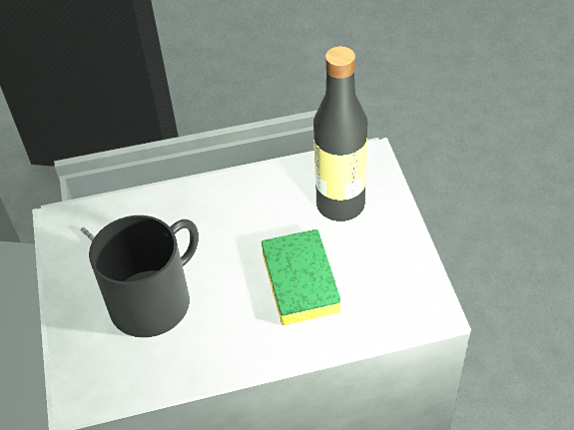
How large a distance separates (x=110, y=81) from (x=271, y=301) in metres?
1.746

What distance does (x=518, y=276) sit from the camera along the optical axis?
2.571 meters

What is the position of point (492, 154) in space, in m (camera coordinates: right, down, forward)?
(0.673, -0.200, 2.887)

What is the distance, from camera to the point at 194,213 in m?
1.087

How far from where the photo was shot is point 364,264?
1.025 m

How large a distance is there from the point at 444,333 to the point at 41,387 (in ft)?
2.699

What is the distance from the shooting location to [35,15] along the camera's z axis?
8.047 ft

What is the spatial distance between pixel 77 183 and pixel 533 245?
65.64 inches

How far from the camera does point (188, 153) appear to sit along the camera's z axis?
4.481 ft

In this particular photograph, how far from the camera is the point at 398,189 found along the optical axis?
43.16 inches

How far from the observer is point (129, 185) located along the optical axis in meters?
1.384

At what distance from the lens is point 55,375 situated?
3.127 feet

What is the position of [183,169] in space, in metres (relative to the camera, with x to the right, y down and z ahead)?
(-0.160, -0.071, 1.385)

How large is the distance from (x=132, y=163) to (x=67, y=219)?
283 millimetres

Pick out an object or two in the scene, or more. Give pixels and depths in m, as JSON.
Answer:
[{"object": "sponge", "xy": [300, 276], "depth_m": 0.987}, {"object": "mug", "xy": [139, 259], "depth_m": 1.011}, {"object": "bottle", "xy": [340, 142], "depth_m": 0.963}]
